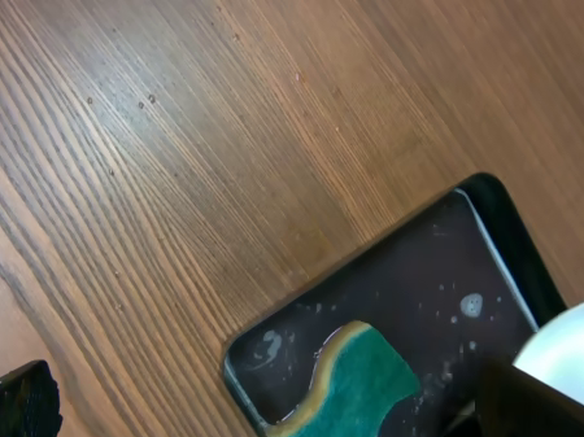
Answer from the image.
Sweeping left in the camera image, does the gripper travel toward or away from the teal-and-yellow sponge?
away from

Would the black pan @ (x=423, y=259) appear on the left or right if this photo were shown unmirrored?
right

Hand placement for shoving the teal-and-yellow sponge toward the gripper: left or right side of it, from the camera's view?
right

